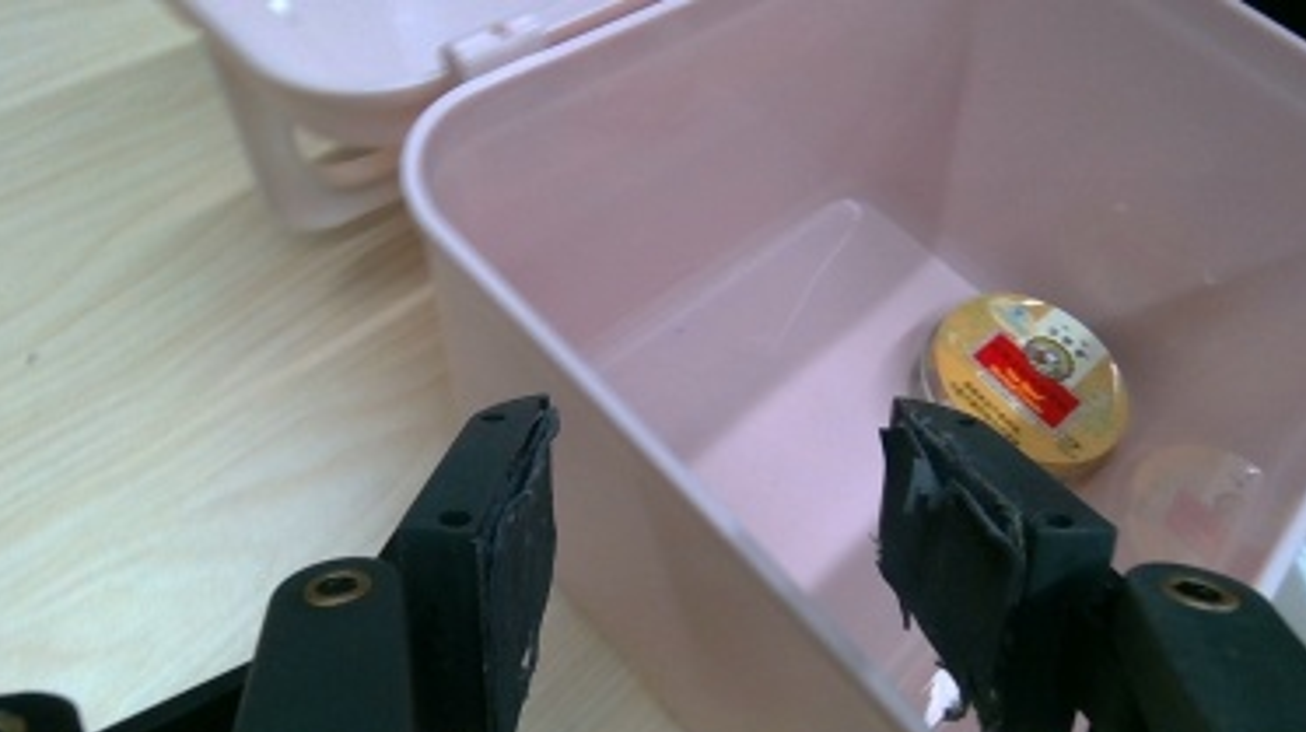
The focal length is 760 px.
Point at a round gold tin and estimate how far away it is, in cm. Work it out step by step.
Position in the image: (1017, 362)
Edges: (942, 320), (1121, 430)
Apparent size = √((1121 - 942)² + (430 - 320)²) = 210 px
True size ≈ 7.0 cm
Depth = focal length · true size / apparent size = 760 · 7.0 / 210 = 25.3 cm
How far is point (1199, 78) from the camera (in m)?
0.217
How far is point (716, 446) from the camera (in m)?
0.259
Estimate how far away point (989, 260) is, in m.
0.298
